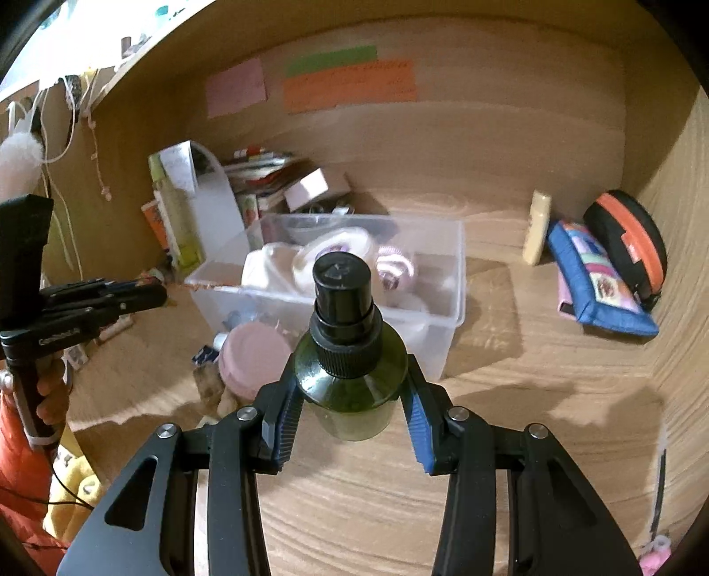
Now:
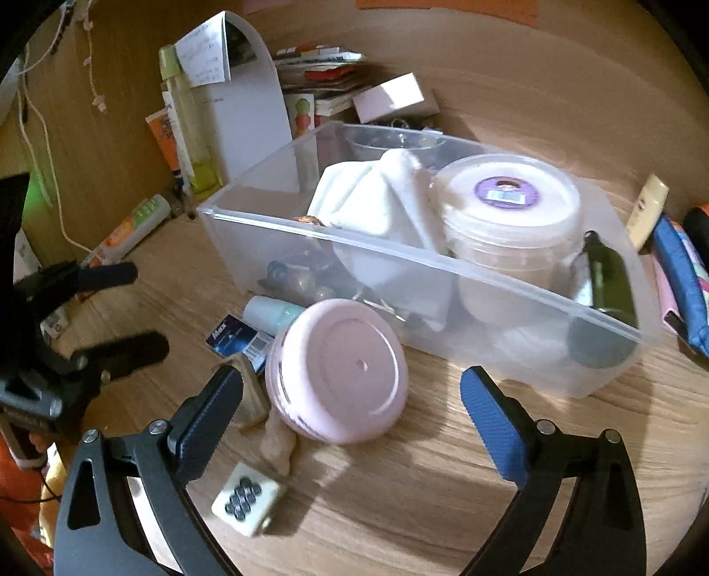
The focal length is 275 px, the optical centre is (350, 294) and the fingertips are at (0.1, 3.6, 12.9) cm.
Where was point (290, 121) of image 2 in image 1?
[241, 215]
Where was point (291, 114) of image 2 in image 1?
[242, 210]
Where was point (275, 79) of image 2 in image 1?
[228, 187]
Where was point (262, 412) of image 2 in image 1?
[220, 390]
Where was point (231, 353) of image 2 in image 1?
[205, 363]
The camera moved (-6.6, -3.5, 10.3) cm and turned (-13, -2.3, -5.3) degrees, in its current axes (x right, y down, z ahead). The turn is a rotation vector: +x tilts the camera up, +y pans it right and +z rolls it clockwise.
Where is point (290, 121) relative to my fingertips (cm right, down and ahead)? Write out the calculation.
In image 1: (241, 215)
Lens distortion: too large to triangulate
Estimated depth: about 23.7 cm
Right of the camera: about -6.2 cm
Down from the camera: about -17.8 cm
Offset = (right, down, depth) - fingertips = (-6.2, -17.8, 23.7) - (0.1, 3.6, 12.9) = (-6.3, -21.4, 10.8) cm
If I closed now, would that point be between the fingertips? no
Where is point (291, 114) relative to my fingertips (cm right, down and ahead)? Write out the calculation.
In image 1: (242, 210)
Lens distortion: too large to triangulate
Estimated depth: about 23.1 cm
Right of the camera: about -6.0 cm
Down from the camera: about -18.2 cm
Offset = (right, down, depth) - fingertips = (-6.0, -18.2, 23.1) - (0.1, 3.6, 12.9) = (-6.1, -21.8, 10.2) cm
If I closed now, would that point be between the fingertips? no
